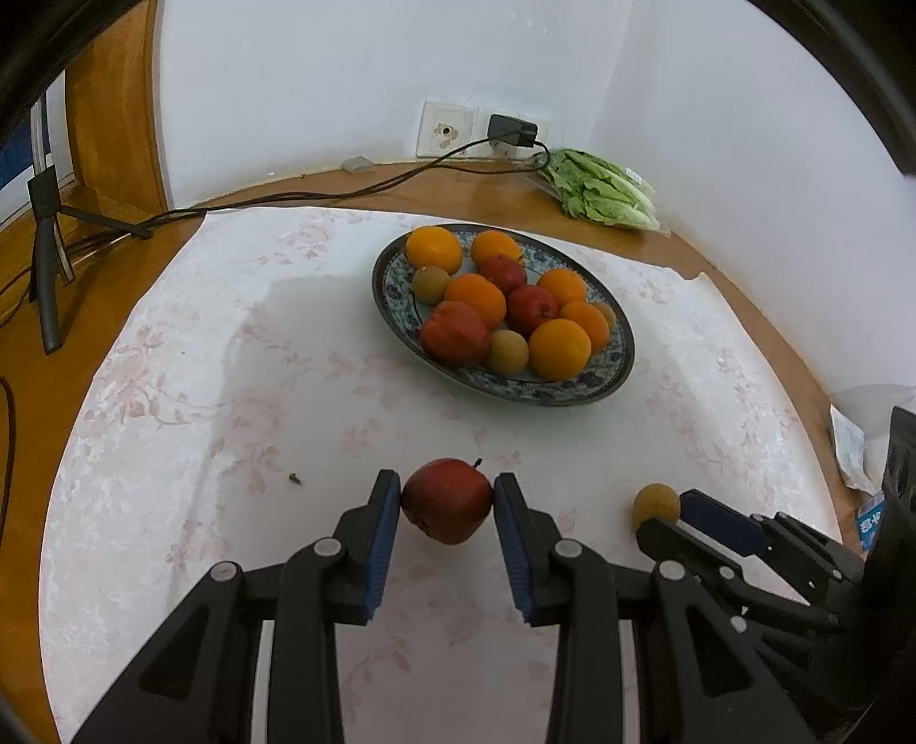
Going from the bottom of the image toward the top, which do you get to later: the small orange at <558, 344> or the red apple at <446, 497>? The small orange
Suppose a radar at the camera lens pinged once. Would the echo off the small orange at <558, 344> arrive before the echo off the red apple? No
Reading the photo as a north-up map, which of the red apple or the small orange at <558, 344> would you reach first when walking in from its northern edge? The small orange
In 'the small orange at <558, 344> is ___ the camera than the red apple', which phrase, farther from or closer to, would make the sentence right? Farther from
